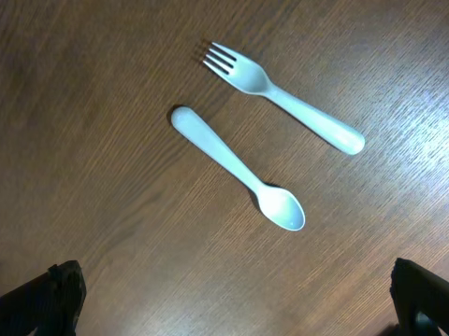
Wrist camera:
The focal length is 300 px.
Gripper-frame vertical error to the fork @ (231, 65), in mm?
Go 43 mm up.
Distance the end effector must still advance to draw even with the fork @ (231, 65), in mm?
Looks like 191 mm.
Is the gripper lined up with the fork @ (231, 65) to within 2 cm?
no
